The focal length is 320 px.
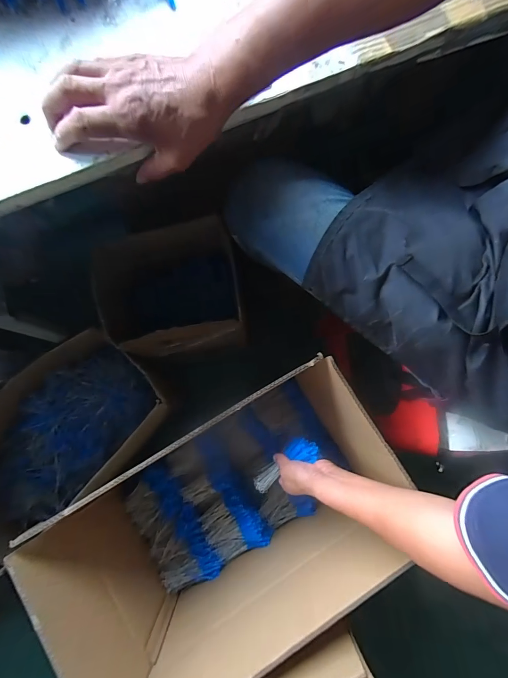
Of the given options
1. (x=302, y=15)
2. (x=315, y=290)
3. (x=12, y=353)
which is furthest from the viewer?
(x=12, y=353)

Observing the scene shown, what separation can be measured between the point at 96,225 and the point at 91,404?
1.307 feet

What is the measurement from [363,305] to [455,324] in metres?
0.10

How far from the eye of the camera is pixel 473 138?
18.85 inches

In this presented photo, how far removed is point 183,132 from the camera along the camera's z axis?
0.981 ft

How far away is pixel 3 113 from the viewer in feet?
1.05

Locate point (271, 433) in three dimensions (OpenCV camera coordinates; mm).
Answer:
(44, 241, 829)

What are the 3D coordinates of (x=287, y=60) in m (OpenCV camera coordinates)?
(0.028, -0.238, 0.276)

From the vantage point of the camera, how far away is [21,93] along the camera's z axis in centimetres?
32.3

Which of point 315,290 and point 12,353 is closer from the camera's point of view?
point 315,290

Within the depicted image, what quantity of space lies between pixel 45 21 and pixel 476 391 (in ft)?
2.00

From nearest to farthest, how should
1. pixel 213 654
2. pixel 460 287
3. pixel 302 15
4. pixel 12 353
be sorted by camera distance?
pixel 302 15 → pixel 460 287 → pixel 213 654 → pixel 12 353

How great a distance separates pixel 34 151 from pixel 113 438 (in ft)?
2.00

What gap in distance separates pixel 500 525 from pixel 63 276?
80.0cm

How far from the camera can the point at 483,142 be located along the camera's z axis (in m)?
0.47

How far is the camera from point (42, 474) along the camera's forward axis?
73.9 centimetres

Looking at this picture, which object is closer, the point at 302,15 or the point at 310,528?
the point at 302,15

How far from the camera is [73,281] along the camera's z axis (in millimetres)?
710

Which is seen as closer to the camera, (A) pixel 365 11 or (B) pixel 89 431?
(A) pixel 365 11

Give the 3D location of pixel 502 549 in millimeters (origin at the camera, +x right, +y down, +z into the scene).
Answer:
(182, 154, 237)

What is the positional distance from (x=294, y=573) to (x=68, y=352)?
662mm

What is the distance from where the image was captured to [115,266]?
722mm

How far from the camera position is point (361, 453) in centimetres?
66.6
